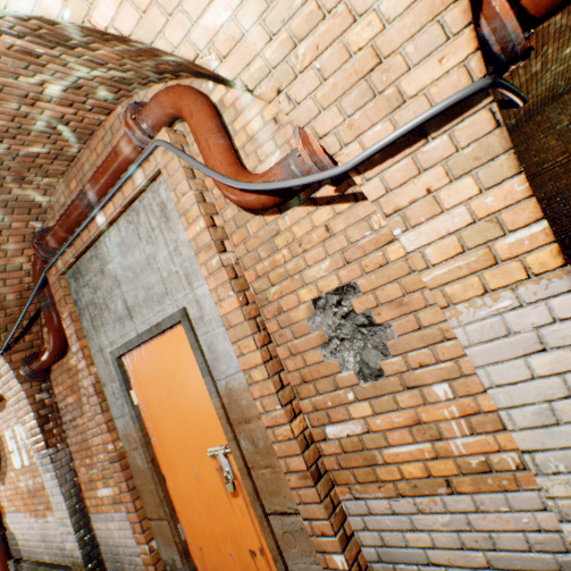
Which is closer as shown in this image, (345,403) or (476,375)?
(476,375)

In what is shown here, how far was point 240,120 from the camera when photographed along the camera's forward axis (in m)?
2.29

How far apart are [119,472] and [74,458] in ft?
4.60

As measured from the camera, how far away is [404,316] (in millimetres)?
1917

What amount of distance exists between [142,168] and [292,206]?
4.22 ft

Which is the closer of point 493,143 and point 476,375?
point 493,143

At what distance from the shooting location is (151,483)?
3445mm

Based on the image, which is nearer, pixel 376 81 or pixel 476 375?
pixel 376 81

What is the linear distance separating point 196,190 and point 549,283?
204cm

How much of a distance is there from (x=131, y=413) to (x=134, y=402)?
108 millimetres

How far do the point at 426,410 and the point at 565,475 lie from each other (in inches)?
23.3

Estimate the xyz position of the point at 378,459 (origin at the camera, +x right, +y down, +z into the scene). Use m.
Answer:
(0.53, 0.98, 2.16)

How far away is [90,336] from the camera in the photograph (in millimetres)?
3685

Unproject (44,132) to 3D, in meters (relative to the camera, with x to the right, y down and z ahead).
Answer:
(-2.05, -1.31, 2.96)

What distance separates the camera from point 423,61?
135 centimetres

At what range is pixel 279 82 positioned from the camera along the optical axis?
1587mm

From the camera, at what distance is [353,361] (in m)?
2.13

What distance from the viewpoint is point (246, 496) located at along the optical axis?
2.76 meters

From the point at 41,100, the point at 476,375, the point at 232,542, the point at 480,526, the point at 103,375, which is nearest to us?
the point at 476,375

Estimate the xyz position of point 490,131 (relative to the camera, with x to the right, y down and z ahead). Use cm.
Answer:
(77, -58, 134)

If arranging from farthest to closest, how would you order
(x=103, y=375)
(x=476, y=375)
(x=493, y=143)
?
(x=103, y=375), (x=476, y=375), (x=493, y=143)

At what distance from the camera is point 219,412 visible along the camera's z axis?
2697 millimetres

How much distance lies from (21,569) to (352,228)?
25.9 feet
